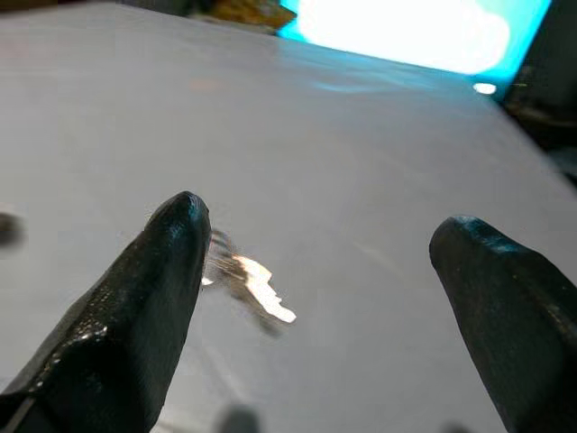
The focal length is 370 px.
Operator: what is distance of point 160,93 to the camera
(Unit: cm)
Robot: 40.1 cm
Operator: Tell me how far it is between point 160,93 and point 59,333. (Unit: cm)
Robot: 38.9 cm
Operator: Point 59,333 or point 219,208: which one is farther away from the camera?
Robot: Point 219,208
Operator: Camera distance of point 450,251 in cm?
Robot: 9.5 cm
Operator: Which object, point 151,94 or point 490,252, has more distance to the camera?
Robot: Point 151,94
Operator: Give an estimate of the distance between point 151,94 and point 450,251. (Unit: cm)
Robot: 38.4 cm
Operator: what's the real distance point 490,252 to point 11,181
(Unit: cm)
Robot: 27.4 cm
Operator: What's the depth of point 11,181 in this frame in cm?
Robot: 23.5 cm
